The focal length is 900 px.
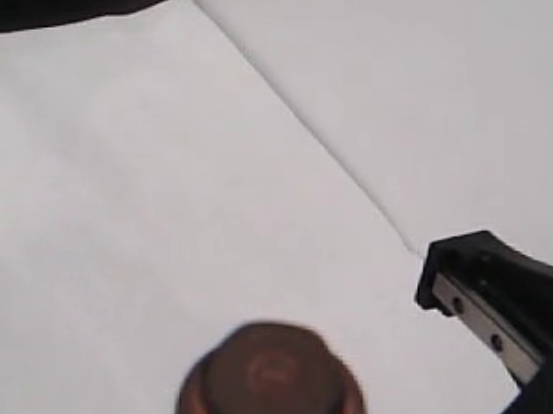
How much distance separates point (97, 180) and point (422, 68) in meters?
0.300

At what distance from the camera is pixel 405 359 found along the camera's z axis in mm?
723

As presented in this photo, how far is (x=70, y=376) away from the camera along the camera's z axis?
520 mm

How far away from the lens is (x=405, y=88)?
0.788 meters

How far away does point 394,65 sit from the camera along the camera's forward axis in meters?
0.788

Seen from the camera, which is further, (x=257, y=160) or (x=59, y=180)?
(x=257, y=160)

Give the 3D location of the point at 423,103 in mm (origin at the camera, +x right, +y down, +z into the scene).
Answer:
(127, -89, 783)

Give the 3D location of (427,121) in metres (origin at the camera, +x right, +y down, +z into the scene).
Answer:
(0.131, -0.074, 0.788)

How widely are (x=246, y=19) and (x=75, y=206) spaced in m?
0.317

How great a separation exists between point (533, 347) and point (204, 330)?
398 mm

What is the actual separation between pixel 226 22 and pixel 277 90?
3.23 inches

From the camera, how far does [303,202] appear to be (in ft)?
2.557

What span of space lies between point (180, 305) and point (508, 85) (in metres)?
0.327

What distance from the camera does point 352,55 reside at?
806mm

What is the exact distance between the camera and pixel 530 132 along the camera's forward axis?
0.742 meters

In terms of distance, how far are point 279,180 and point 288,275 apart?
11.0 cm

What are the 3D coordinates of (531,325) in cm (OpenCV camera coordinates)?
(6.6, 3.1, 23.5)

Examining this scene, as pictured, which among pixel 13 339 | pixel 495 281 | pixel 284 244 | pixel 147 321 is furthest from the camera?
pixel 284 244

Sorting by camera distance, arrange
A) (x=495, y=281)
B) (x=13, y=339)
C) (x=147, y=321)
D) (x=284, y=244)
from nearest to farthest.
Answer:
1. (x=495, y=281)
2. (x=13, y=339)
3. (x=147, y=321)
4. (x=284, y=244)

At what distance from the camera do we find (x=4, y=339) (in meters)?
0.510

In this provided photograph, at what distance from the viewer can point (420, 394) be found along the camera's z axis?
2.313 feet

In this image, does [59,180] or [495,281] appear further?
[59,180]

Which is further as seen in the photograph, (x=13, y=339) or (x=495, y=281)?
(x=13, y=339)
